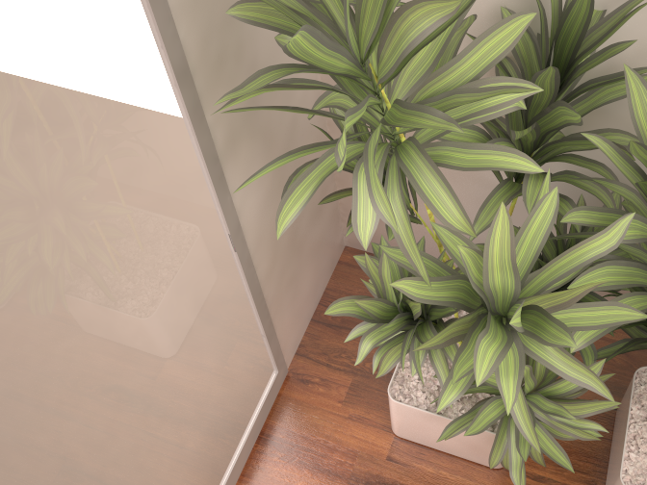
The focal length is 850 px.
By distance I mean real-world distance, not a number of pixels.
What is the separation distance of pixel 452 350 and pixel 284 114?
2.83 feet

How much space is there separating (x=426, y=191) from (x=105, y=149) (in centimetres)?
62

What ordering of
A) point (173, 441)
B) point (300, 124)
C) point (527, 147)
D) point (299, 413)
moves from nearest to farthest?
point (527, 147)
point (173, 441)
point (300, 124)
point (299, 413)

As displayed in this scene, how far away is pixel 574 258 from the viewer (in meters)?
1.66

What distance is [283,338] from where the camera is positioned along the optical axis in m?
3.00

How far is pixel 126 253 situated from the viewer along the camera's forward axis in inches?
72.6

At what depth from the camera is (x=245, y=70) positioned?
2.17 metres

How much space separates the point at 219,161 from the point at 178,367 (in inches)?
21.6

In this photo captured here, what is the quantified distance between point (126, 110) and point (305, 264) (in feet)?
4.56

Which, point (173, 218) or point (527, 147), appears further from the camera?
point (527, 147)

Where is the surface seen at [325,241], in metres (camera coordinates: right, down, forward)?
(0.01, 0.00, 3.17)

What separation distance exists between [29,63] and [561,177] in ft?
4.61

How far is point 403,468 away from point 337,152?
1.73 metres

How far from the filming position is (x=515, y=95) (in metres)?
1.60

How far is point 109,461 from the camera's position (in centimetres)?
201

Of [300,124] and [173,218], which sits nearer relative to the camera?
[173,218]

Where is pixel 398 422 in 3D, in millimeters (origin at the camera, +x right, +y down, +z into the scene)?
(251, 609, 2828)

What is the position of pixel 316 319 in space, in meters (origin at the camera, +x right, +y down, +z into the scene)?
(-0.03, 0.30, 3.25)

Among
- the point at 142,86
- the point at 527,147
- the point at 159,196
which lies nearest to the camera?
the point at 142,86

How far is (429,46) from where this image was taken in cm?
157

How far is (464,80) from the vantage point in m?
1.61

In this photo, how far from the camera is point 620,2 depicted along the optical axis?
2028mm

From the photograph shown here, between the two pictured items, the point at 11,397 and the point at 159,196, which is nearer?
the point at 11,397
